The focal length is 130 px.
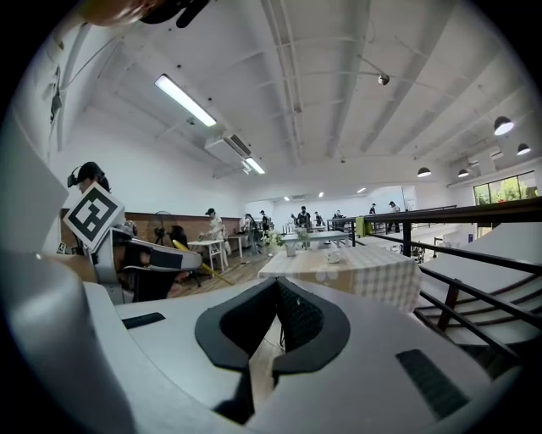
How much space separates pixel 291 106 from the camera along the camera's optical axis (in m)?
2.00

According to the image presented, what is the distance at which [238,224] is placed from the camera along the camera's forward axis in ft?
15.84

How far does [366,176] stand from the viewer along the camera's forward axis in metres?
3.99

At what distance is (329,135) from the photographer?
316.4 centimetres

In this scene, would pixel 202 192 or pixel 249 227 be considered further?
pixel 249 227

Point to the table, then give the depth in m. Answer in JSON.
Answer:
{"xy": [373, 275], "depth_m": 0.574}

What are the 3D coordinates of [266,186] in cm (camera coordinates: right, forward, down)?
(-33.0, 500.3, -118.7)

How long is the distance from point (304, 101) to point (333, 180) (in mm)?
3016

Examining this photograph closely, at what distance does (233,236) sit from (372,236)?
12.391 feet

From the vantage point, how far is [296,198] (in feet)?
17.20

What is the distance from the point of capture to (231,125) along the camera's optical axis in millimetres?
2415

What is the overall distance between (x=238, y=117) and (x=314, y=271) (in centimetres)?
301.7

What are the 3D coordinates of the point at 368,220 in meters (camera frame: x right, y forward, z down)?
(1.142, 1.348, 0.050)

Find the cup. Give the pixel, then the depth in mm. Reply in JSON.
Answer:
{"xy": [334, 256], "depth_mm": 748}

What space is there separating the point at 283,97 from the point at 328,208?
165.61 inches

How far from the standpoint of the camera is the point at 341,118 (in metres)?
2.44

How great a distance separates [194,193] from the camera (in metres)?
2.93

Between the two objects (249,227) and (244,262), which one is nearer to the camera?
(244,262)

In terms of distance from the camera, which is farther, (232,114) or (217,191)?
(217,191)
